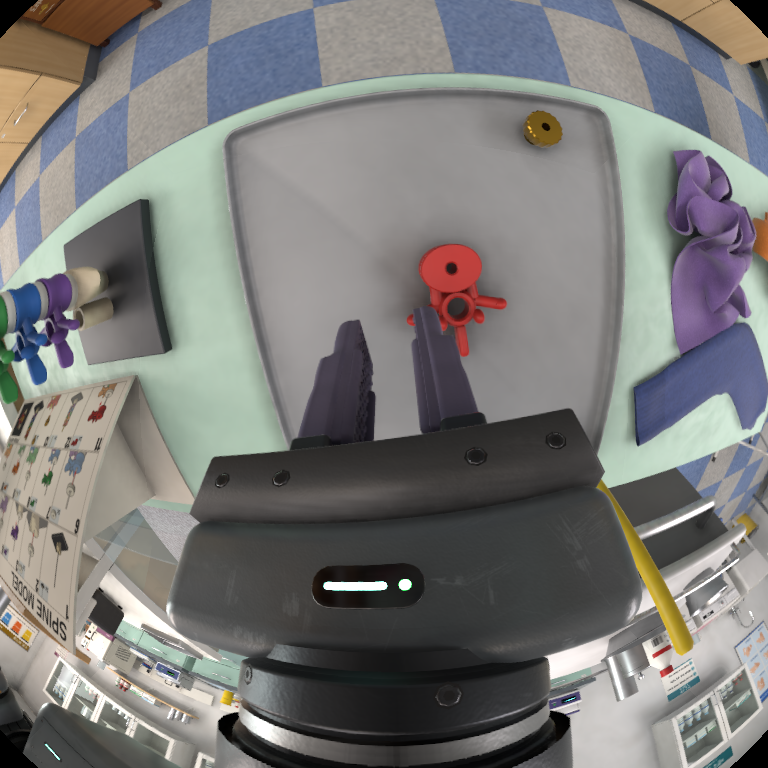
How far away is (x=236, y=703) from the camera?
137.3 centimetres

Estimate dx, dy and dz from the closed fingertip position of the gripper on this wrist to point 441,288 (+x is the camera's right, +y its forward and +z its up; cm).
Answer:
(3.4, 4.5, 4.1)

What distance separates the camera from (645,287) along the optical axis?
207 millimetres

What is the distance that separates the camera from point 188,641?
0.626m

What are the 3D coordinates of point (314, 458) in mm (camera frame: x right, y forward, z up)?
(-16, 69, -17)

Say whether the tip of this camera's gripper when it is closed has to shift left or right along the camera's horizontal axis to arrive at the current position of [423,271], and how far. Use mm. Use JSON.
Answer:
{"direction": "right", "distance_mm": 22}

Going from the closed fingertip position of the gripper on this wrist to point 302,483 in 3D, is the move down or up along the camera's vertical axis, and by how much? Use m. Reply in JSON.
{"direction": "down", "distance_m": 0.044}

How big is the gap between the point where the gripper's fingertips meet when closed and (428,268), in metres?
0.071

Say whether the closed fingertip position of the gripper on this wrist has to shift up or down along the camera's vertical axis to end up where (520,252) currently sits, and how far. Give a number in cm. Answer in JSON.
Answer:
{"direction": "up", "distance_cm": 7.7}

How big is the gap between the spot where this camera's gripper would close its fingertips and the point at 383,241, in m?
0.099

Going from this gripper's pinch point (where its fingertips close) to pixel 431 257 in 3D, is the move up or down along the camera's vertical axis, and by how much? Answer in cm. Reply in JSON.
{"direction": "up", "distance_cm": 5.9}

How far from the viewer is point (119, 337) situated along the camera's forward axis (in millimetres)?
236

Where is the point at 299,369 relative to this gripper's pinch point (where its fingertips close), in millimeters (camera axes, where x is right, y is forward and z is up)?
(-75, 103, -10)

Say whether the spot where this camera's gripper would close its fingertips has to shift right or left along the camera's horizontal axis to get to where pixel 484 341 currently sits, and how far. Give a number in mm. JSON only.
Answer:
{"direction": "right", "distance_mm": 76}

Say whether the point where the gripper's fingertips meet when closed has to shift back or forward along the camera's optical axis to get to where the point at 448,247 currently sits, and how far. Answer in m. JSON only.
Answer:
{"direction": "forward", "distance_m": 0.034}

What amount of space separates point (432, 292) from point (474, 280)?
0.030 meters

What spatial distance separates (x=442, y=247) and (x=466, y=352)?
7.7 cm

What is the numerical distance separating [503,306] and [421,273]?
6.3 centimetres

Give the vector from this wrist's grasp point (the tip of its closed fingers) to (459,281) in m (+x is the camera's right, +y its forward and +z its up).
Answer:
(0.046, 0.043, 0.045)

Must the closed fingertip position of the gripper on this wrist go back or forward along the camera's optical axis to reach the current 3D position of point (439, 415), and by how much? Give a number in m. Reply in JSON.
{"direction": "back", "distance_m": 0.066}
